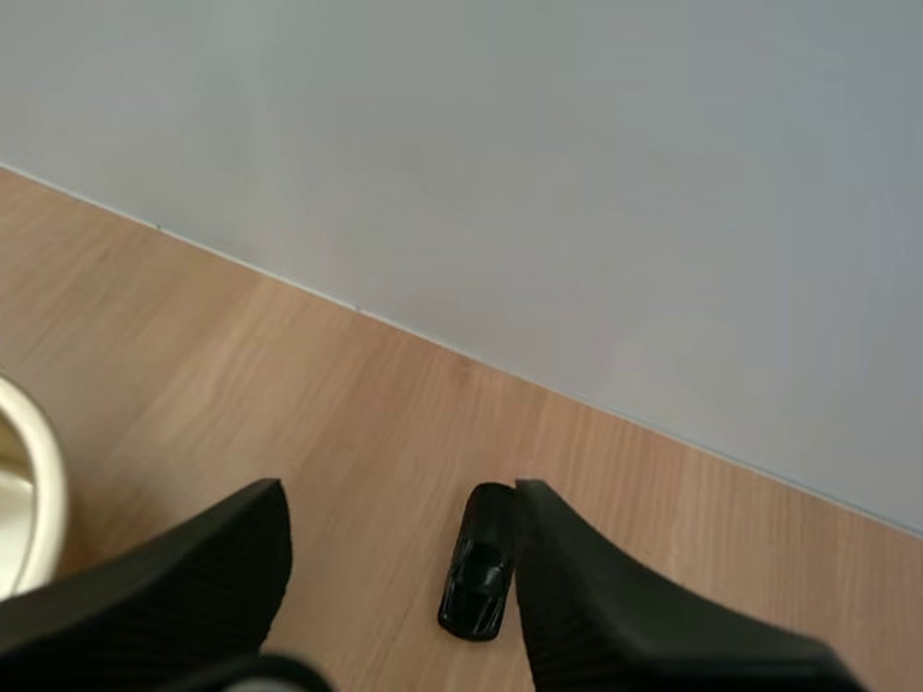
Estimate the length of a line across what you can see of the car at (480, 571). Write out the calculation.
Physical span ≈ 6.7 cm
Endpoints: (464, 639), (502, 485)
Span in the image = sqrt((502 - 464)^2 + (639 - 485)^2) = 159 px
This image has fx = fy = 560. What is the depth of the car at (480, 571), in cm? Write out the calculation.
Distance = focal length * physical span / span in the image = 560 * 6.7 / 159 = 23.6 cm
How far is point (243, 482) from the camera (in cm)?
26.7
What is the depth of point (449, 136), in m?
0.21
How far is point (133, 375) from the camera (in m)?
0.29
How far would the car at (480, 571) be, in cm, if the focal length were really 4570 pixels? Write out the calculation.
Distance = focal length * physical span / span in the image = 4570 * 6.7 / 159 = 192.6 cm
